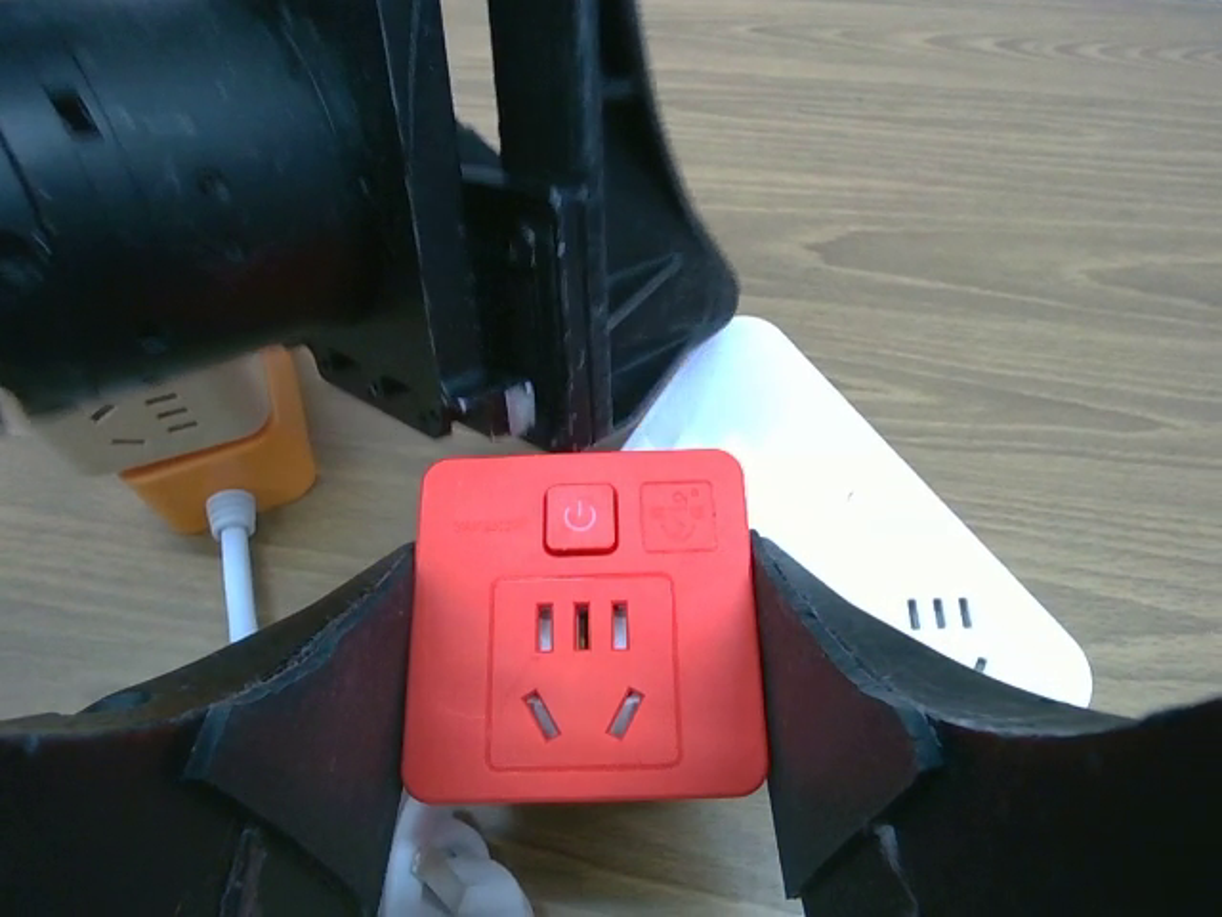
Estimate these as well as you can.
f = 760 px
If this photo were mirrored horizontally, which would appear on the right, the orange socket block seen at 270,463 or the white power strip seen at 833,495?
the orange socket block
If the white power strip rolls and bumps the red cube-shaped plastic plug adapter, does the red cube-shaped plastic plug adapter get pushed right or left as the camera sees it?
left
Scanning this image left to right, as in English, would you reach the orange socket block seen at 270,463 after or before the centre?
before
Suppose a leash fixed at the camera lets a toy go as far as the orange socket block seen at 270,463 at most. Could the toy get to the red cube-shaped plastic plug adapter?
yes
If this photo were rotated 180 degrees, which would then sit nearer the top edge, the orange socket block seen at 270,463 or the red cube-shaped plastic plug adapter?
the red cube-shaped plastic plug adapter
A rope from the camera is just long enough to reach the red cube-shaped plastic plug adapter. Would it reach the white power strip too?
no
